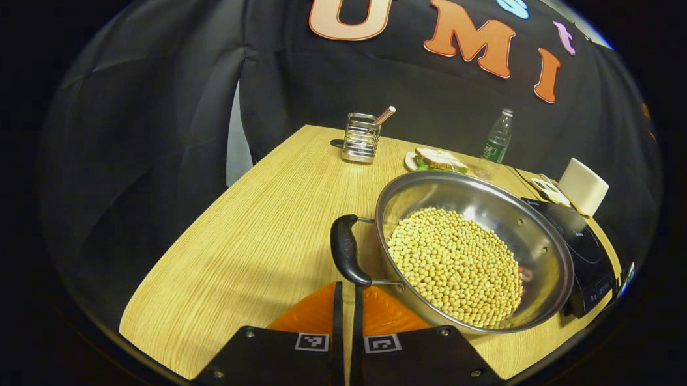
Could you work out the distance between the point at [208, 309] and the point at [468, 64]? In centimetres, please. Approx. 90.6 cm.
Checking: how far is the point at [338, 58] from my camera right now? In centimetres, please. Approx. 57.2 cm.
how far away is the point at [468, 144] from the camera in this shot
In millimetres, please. Approx. 689 mm.
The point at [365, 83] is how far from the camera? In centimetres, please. Approx. 62.3 cm.
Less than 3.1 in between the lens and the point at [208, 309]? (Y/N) N.
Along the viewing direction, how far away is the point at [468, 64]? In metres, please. Approx. 0.490 m.
